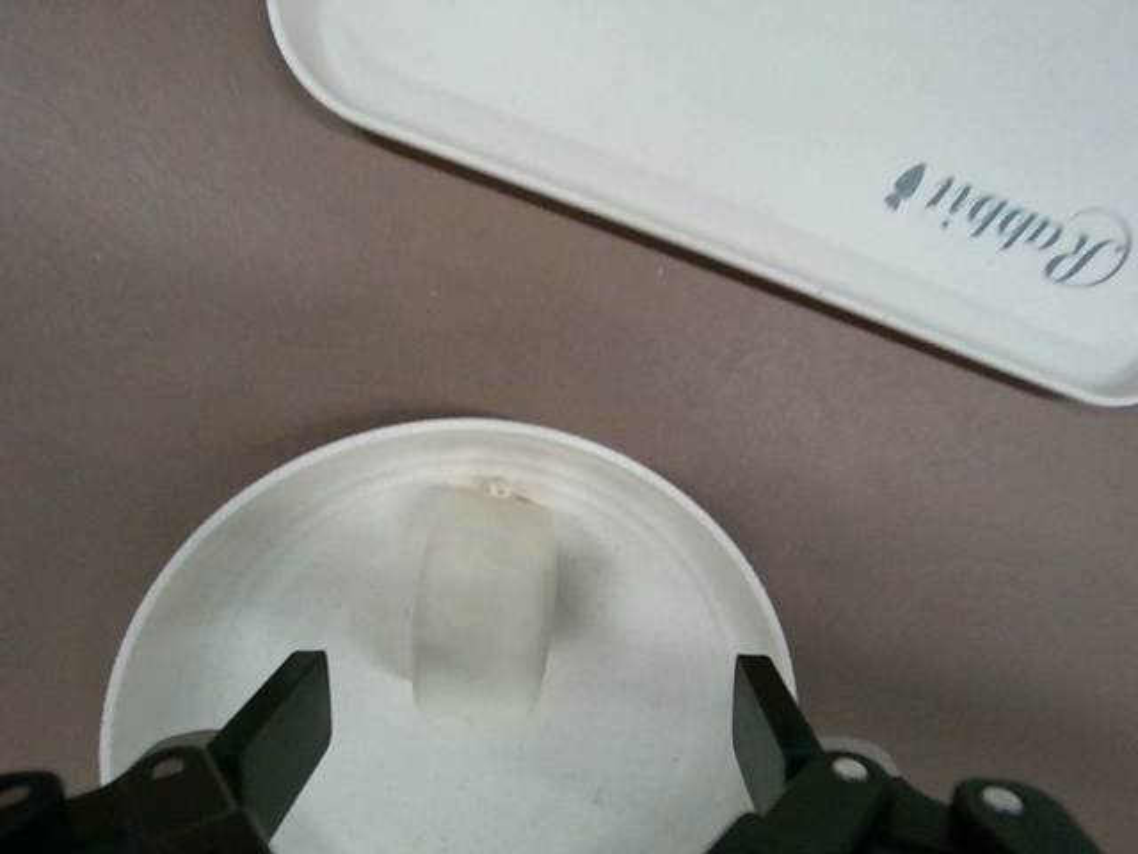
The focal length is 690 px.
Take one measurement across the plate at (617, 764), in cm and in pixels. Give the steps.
Real size ≈ 17.9 cm
Opposite edges: (127, 636), (781, 636)
Size in the image = 781 - 127 = 654 px
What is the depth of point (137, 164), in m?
0.19
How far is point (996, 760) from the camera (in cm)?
24.3
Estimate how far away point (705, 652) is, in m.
0.22
